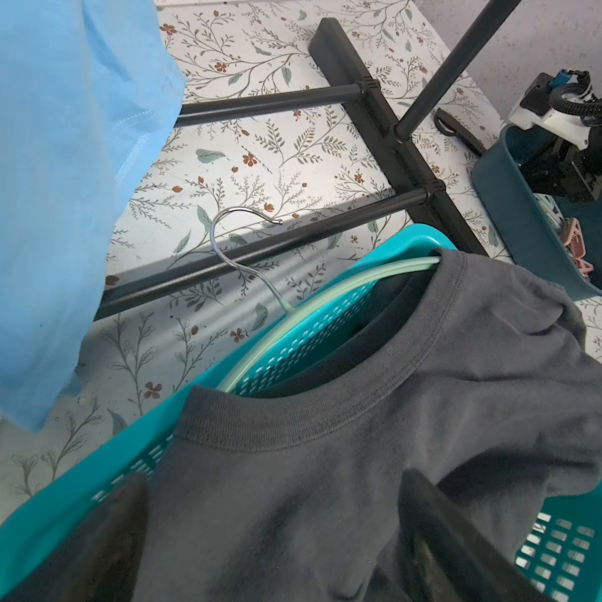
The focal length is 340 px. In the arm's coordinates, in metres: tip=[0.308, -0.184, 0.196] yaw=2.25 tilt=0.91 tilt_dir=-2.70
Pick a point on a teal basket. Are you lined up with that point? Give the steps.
Teal basket: pixel (584, 578)
Spot straight below the gripper: (237, 473)
Offset right in the image ≈ 0.034 m
Offset up in the image ≈ -0.008 m
Image right, in the arm's axes = (cos(yaw), sin(yaw)) = (cos(2.25), sin(2.25)) = (-0.628, 0.778)
Image up, in the arm's axes = (-sin(yaw), cos(yaw)) = (-0.778, -0.628)
Move = offset right × image right + offset up × image up = 0.034 × (-0.628, 0.778) + (-0.008) × (-0.778, -0.628) = (-0.015, 0.031) m
Target = tip + move = (0.308, -0.184) + (-0.015, 0.031) = (0.293, -0.153) m
Distance to move = √((-0.015)² + 0.031²) = 0.034 m
Lined up (within 0.02 m)? 0.034 ≥ 0.02, so no
